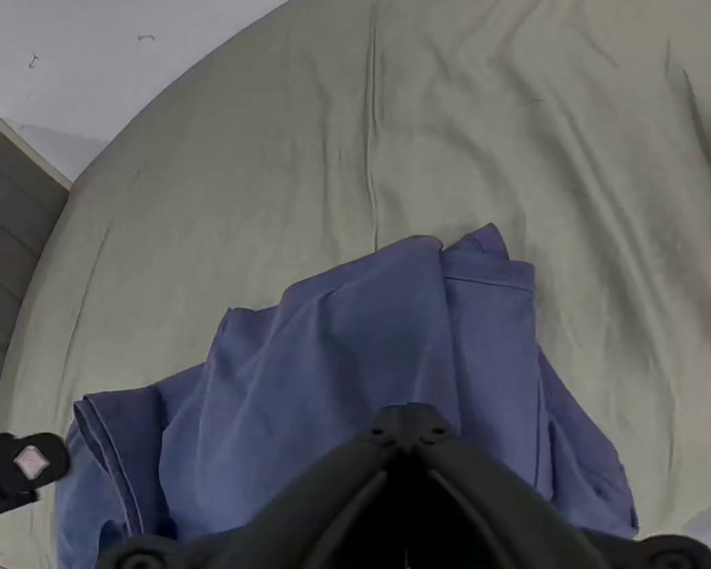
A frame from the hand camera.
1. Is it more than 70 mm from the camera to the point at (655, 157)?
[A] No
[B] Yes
[B]
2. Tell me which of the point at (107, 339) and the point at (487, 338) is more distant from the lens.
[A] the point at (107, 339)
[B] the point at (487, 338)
[A]
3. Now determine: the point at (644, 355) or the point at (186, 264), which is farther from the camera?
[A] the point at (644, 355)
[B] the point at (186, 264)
[B]
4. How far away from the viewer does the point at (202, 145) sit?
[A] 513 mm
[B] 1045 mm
[A]
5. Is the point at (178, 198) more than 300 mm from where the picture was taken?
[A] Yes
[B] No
[A]
